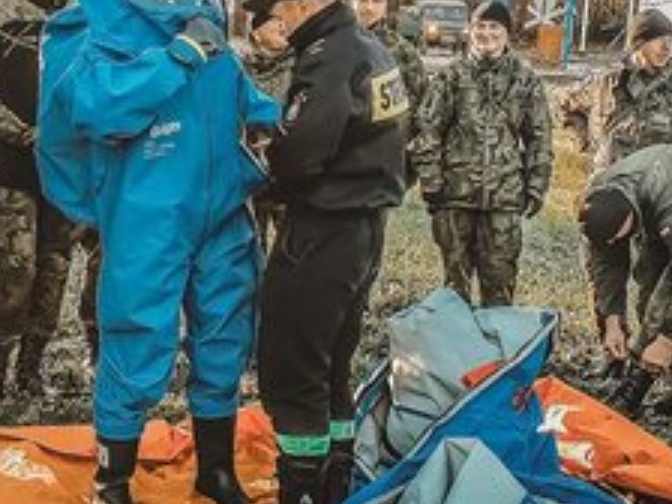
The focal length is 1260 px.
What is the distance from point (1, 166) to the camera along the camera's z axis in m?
5.45

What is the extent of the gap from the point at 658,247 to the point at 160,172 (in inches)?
120

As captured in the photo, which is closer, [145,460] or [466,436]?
[466,436]

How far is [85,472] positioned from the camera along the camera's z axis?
4311 mm

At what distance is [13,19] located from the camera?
17.4ft

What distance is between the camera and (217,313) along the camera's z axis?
3965 mm

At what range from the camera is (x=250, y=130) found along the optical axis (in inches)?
161

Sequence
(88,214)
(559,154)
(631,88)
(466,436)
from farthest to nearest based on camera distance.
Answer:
(559,154) → (631,88) → (88,214) → (466,436)

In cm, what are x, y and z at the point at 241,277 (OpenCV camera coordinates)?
(-30, 8, 401)

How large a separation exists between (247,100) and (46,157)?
27.2 inches

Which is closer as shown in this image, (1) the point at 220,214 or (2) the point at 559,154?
(1) the point at 220,214

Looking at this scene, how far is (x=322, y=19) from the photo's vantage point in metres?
4.03

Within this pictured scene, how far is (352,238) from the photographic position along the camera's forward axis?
4.04 metres

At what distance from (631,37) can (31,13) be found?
2.97m

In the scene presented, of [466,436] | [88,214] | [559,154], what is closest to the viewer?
[466,436]

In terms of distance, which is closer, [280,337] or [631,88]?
[280,337]

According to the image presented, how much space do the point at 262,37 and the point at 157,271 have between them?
104 inches

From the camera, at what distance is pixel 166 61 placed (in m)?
3.71

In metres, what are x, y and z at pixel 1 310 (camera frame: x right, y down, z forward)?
(-1.47, 0.26, 5.42)

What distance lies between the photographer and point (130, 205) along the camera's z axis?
377cm

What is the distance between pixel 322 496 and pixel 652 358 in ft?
7.67

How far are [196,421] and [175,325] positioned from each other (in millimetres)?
437

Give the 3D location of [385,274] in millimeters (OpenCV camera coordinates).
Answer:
(321, 148, 8744)
